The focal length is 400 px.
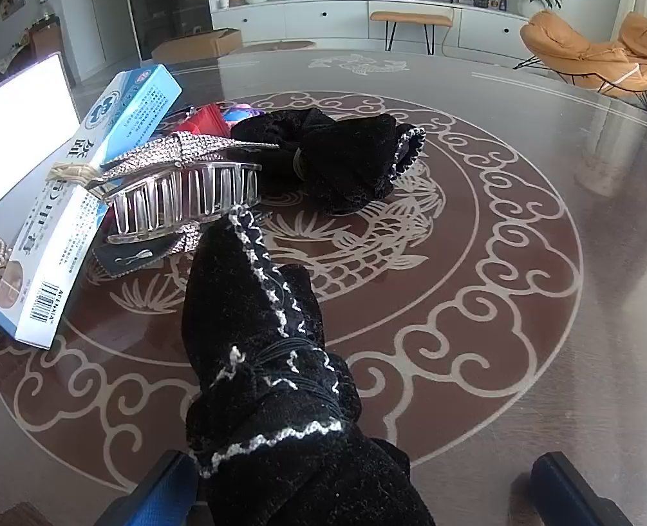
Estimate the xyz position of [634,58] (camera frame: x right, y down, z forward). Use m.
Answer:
(1.279, -0.998, 1.160)

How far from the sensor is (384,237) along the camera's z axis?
0.588 ft

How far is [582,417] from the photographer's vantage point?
0.348 feet

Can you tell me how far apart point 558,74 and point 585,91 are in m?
1.47

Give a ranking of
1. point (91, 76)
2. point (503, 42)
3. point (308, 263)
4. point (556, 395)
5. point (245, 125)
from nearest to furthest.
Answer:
point (556, 395)
point (308, 263)
point (245, 125)
point (503, 42)
point (91, 76)

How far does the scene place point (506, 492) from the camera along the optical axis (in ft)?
0.30

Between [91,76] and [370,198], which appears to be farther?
[91,76]

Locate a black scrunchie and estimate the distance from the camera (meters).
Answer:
(290, 407), 0.076 meters

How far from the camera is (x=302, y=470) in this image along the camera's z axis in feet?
0.22

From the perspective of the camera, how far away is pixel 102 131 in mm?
158

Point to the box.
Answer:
(62, 231)

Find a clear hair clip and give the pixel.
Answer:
(181,197)

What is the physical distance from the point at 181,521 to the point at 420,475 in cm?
7.1

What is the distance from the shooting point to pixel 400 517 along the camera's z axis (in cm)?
6.3

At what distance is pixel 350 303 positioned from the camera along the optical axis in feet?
0.50

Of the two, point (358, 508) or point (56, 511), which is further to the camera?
point (56, 511)

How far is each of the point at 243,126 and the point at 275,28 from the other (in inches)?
114.58

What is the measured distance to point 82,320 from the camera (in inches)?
6.29

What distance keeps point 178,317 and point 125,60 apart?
4485 mm

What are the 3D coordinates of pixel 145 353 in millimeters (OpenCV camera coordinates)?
(-71, 33, 142)
